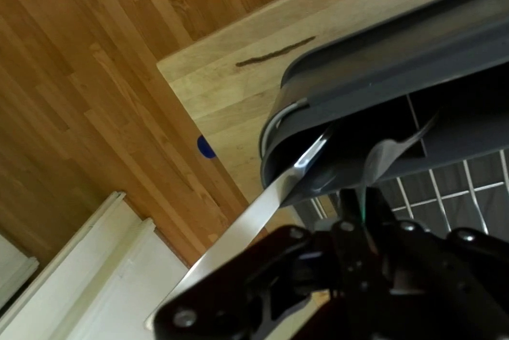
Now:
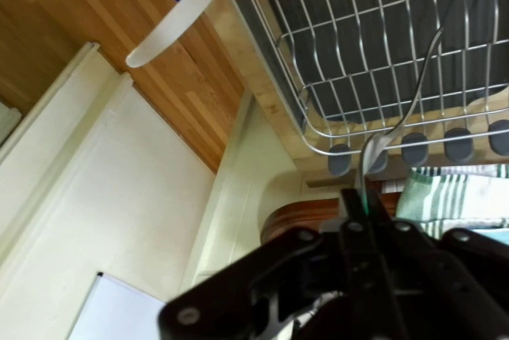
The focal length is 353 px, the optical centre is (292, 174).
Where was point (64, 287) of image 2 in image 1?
out of view
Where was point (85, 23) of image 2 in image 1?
[114, 175]
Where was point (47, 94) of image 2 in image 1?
[66, 249]
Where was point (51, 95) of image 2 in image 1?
[69, 249]
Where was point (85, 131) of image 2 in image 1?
[99, 286]
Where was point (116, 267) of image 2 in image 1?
out of view
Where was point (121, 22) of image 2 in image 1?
[149, 172]
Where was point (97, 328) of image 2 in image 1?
out of view
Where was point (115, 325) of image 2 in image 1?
out of view
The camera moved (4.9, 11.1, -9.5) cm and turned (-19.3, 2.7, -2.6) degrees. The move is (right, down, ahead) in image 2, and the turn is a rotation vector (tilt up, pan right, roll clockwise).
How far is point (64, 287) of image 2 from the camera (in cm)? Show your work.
Match in image 1: out of view, so can't triangulate
Depth ≈ 136.8 cm
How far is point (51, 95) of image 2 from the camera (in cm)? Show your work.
Match in image 1: (69, 249)
Lens distortion: small
Without the rotation = (69, 249) rotated by (19.3, -2.7, 2.6) degrees = (47, 118)
Disparity in y = 118 - 95 = 23 px
Pixels from centre = 118 - 174 = -56 px
Depth = (focal length · move down - pixels from centre · move ahead) / disparity = (353 · 11.1 - (-56) · (-9.5)) / 23 = (3918.3 - 532) / 23 = 3386.3 / 23 = 147.2 cm
